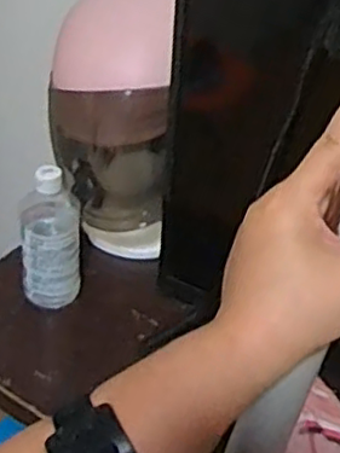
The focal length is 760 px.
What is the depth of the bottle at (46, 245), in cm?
89.5
